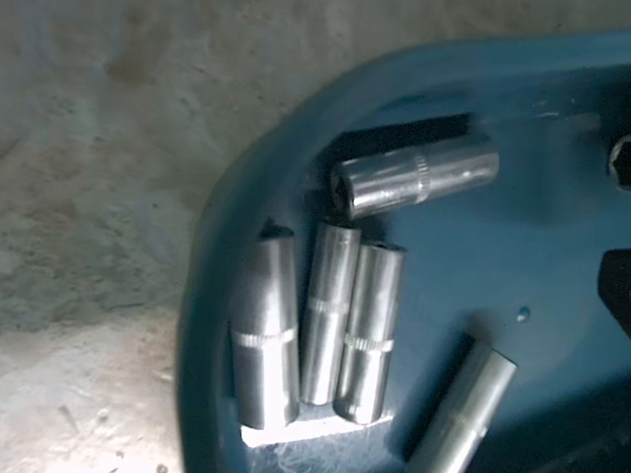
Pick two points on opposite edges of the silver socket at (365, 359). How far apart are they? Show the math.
Real size ~ 5.1 cm
Opposite edges: (355, 422), (384, 244)
Size in the image = sqrt((384 - 355)**2 + (422 - 244)**2) = 180 px
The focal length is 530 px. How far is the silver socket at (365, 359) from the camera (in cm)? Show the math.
Depth = focal length * real size / size in the image = 530 * 5.1 / 180 = 15.0 cm
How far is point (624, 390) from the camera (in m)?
0.220
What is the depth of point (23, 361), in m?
0.124
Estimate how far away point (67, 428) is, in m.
0.131
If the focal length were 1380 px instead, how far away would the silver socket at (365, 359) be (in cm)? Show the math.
Depth = focal length * real size / size in the image = 1380 * 5.1 / 180 = 39.1 cm
